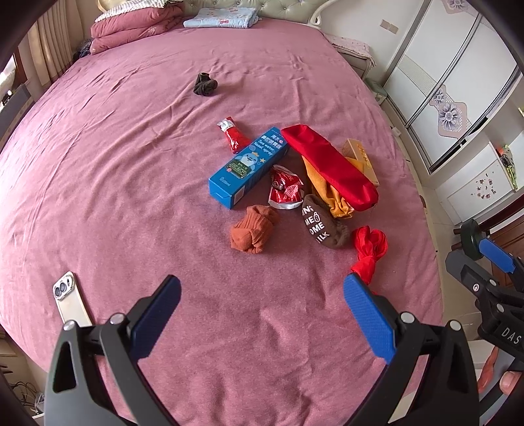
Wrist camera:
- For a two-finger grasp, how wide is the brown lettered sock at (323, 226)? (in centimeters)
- 4.5 centimeters
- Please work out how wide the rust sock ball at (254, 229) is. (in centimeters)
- 4.8 centimeters
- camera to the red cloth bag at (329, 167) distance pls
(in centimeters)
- 28.5 centimeters
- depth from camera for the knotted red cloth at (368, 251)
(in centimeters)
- 28.2 centimeters
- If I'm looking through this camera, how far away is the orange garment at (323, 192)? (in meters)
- 0.306 meters
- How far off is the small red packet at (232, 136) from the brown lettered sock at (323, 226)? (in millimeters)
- 232 millimeters
